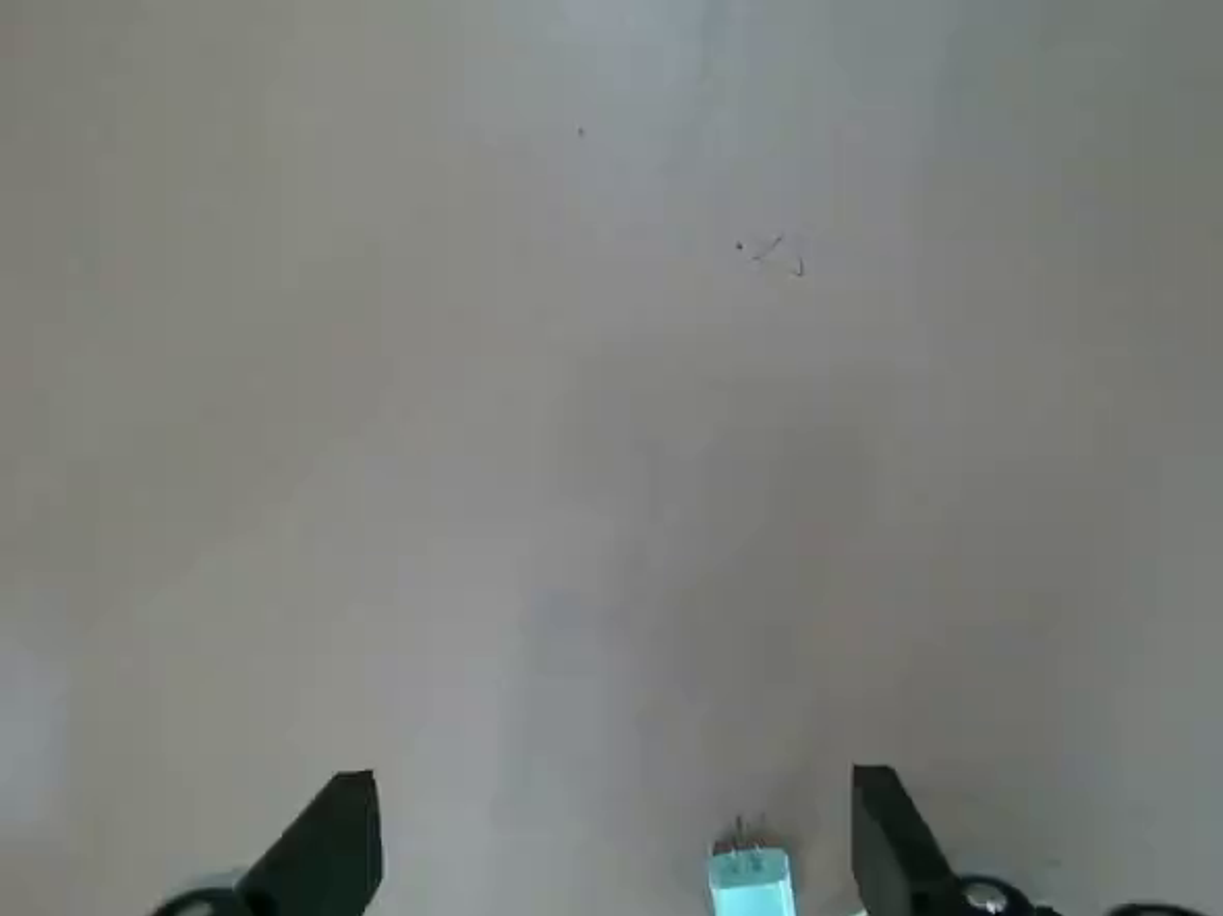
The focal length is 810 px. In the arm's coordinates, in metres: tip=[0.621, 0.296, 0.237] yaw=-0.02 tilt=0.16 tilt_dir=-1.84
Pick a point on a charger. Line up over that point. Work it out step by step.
Charger: at (751, 900)
Spot straight below the gripper: (668, 477)
Offset right in the image ≈ 0.041 m
Offset up in the image ≈ -0.217 m
Image right, in the arm's axes = (cos(yaw), sin(yaw)) = (cos(-0.02), sin(-0.02)) = (1.000, -0.020)
Image up, in the arm's axes = (-sin(yaw), cos(yaw)) = (0.020, 1.000)
Move = offset right × image right + offset up × image up = 0.041 × (1.000, -0.020) + (-0.217) × (0.020, 1.000) = (0.037, -0.218) m
New position = tip + move = (0.621, 0.296) + (0.037, -0.218) = (0.658, 0.078) m
Length of the move = √(0.037² + (-0.218)²) = 0.221 m
Already lined up (within 0.02 m)? 0.221 ≥ 0.02, so no
